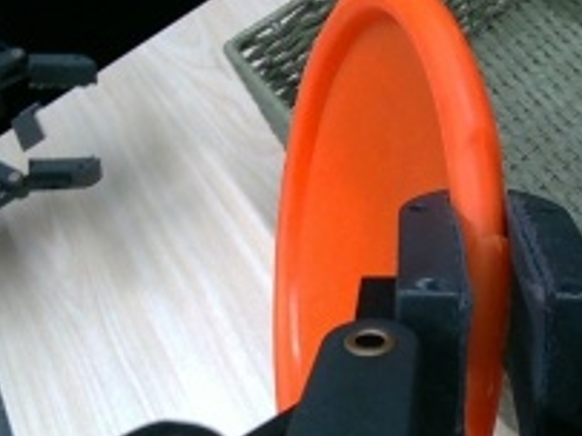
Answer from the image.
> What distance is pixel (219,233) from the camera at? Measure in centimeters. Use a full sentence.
The distance between the lens and pixel (219,233) is 46.8 centimeters.
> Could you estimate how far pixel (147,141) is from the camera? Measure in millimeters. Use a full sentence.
From where the picture was taken, pixel (147,141) is about 548 millimeters away.
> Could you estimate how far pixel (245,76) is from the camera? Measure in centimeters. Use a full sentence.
Pixel (245,76) lies at roughly 36.1 centimeters from the camera.
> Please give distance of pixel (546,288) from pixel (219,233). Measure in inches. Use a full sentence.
The distance from pixel (546,288) to pixel (219,233) is 15.9 inches.
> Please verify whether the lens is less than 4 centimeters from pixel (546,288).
no
